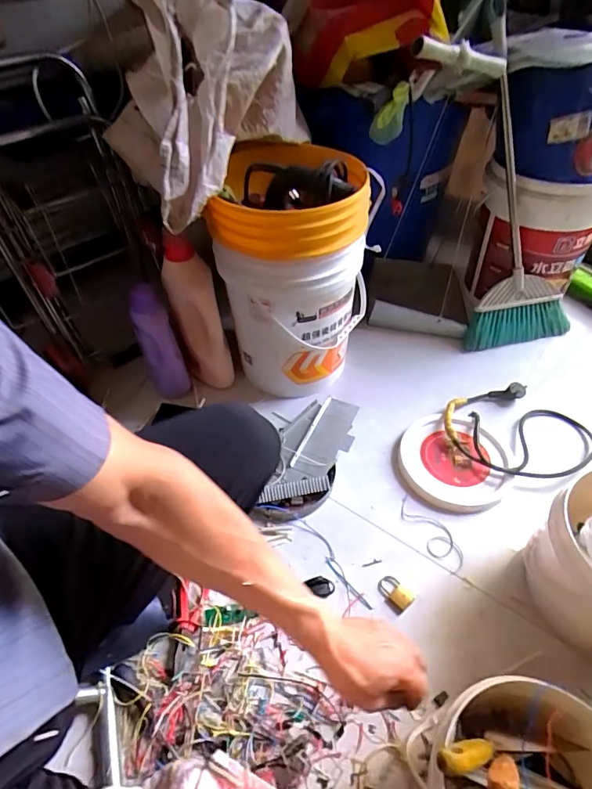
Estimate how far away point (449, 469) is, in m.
0.91
